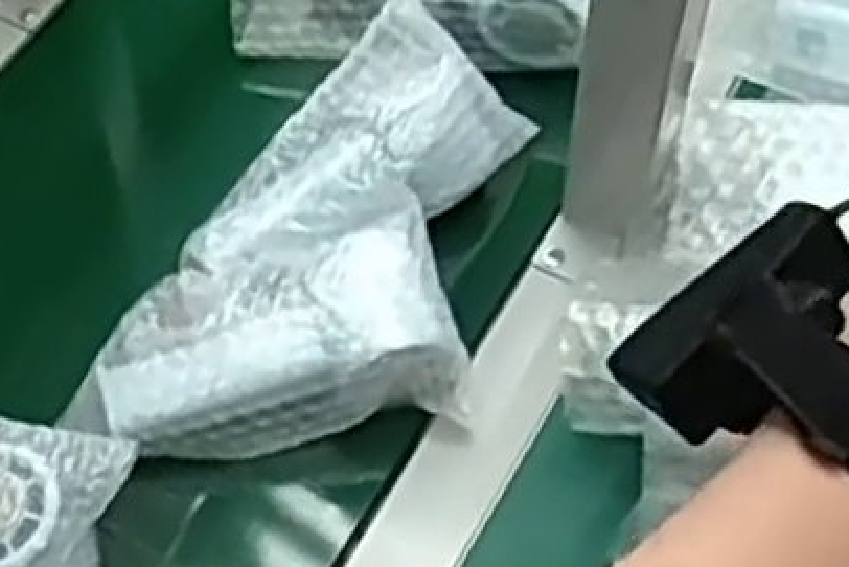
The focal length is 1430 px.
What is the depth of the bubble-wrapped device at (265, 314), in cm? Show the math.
Edge pixels: (90, 374), (449, 304)
Physical span ≈ 16.0 cm
Apparent span = sqrt((449 - 90)^2 + (374 - 304)^2) = 366 px
Depth = focal length * physical span / apparent span = 1430 * 16.0 / 366 = 62.5 cm
